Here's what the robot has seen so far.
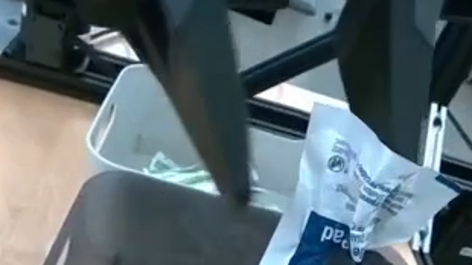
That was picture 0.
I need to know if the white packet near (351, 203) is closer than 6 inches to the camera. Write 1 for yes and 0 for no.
1
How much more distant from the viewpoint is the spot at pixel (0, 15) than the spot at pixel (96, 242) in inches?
8.5 inches.
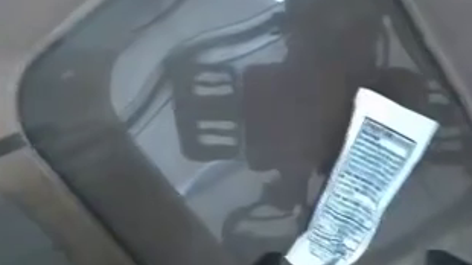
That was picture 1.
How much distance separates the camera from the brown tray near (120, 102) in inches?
6.3 inches.
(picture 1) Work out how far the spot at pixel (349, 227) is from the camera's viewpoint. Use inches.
5.7 inches.
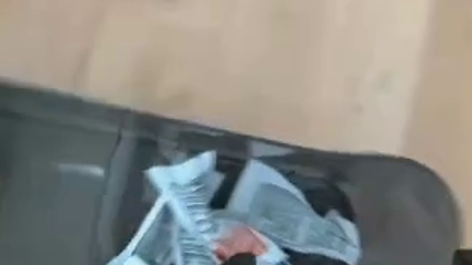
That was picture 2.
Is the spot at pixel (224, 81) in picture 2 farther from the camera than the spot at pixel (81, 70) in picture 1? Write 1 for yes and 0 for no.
1
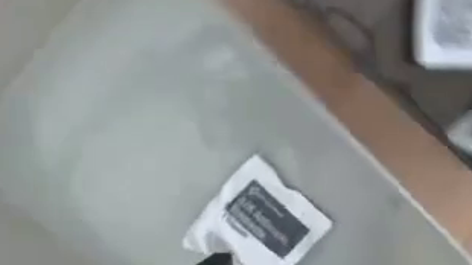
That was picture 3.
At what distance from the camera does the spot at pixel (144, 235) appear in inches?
9.3 inches.
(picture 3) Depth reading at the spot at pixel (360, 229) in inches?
8.9 inches.
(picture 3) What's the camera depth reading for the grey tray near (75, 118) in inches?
9.0 inches.
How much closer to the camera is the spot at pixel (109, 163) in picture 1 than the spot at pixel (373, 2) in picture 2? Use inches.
2.2 inches.
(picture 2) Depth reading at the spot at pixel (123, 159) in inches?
8.4 inches.
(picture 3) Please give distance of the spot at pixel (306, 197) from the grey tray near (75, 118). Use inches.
4.3 inches.
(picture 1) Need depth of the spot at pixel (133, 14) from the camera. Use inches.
6.0 inches.
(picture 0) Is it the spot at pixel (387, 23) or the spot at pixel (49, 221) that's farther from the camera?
The spot at pixel (49, 221).
